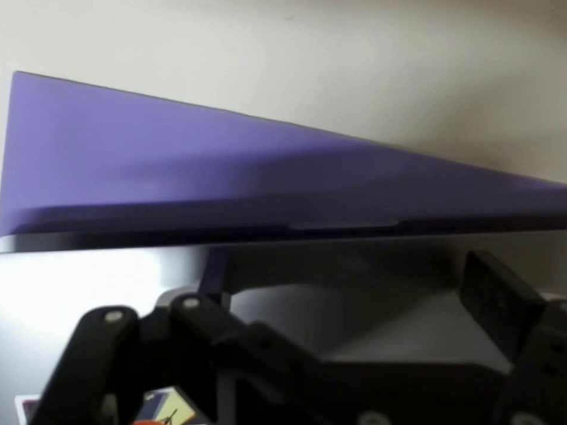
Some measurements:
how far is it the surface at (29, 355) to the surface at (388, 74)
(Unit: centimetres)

18.8 cm

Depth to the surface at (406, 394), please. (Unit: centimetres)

8.7 cm

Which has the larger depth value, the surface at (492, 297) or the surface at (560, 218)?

The surface at (560, 218)

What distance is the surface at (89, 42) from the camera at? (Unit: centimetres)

17.8 cm

